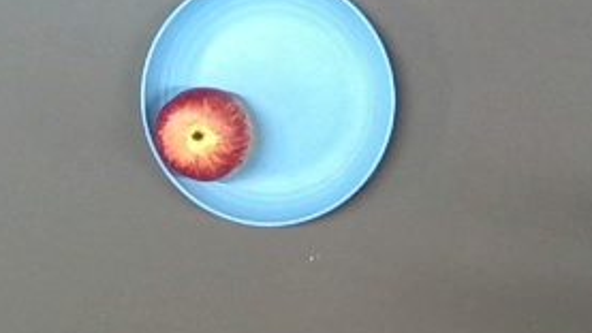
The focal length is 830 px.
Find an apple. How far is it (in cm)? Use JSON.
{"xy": [204, 127], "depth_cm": 60.7}
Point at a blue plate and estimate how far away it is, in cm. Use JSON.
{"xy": [274, 39], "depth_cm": 65.6}
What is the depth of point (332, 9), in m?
0.65
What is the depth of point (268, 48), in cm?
65.7
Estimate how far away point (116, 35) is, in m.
0.67
